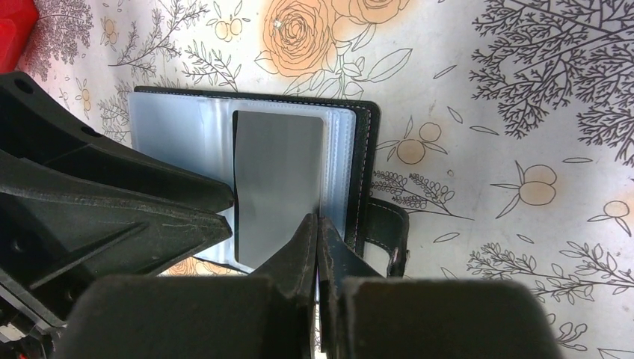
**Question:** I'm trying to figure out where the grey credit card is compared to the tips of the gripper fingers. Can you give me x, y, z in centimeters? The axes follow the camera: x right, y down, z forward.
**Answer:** (-1.9, -3.9, 0.7)

